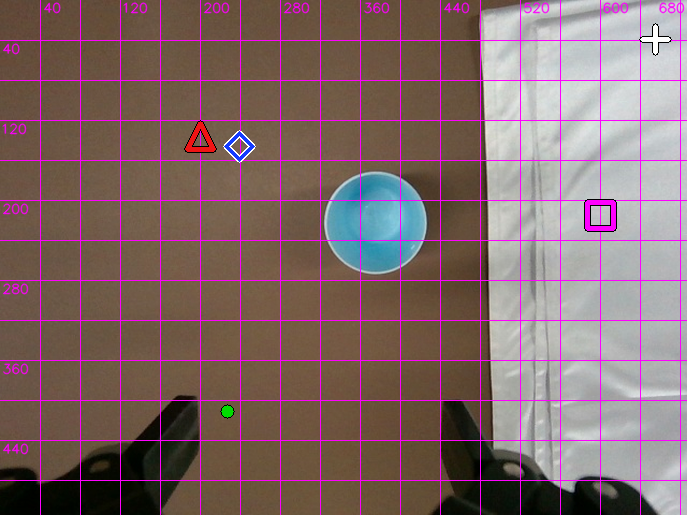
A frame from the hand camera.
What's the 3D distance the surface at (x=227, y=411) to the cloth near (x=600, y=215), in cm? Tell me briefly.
Roughly 41.4 cm in a straight line.
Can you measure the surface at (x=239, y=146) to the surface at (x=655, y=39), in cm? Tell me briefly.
roughly 36.6 cm
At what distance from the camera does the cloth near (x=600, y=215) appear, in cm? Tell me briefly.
Around 37.4 cm.
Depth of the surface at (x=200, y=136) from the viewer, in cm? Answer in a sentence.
The surface at (x=200, y=136) sits about 38.7 cm away.
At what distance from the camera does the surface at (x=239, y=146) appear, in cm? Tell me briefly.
About 38.6 cm from the camera.
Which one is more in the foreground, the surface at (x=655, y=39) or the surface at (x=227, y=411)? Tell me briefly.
The surface at (x=655, y=39).
